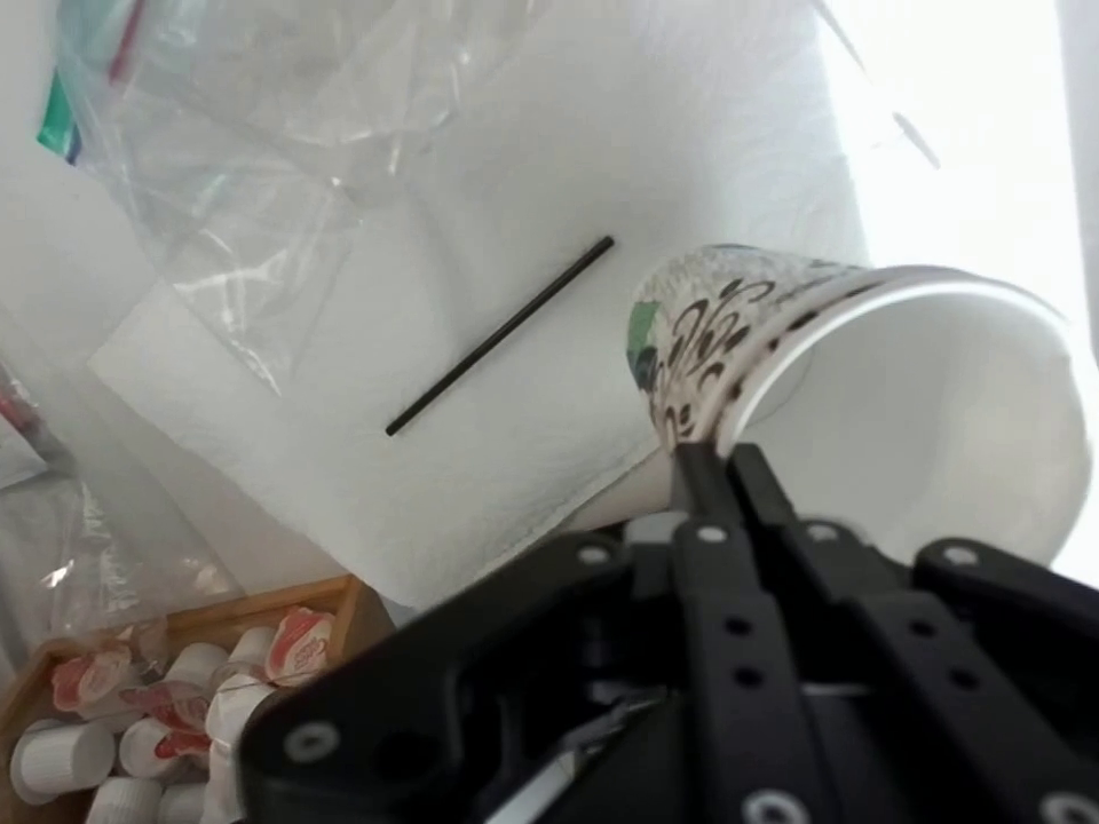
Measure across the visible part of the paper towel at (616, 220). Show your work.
Physical size: about 28.7 cm
Edge pixels: (243, 488), (847, 56)
Apparent size = sqrt((847 - 243)^2 + (488 - 56)^2) = 743 px
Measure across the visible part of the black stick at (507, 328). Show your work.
Physical size: about 12.1 cm
Edge pixels: (387, 433), (612, 237)
Apparent size = sqrt((612 - 387)^2 + (433 - 237)^2) = 298 px
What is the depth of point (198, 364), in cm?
33.2
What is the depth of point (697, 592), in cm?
10.6
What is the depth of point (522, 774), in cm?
10.8
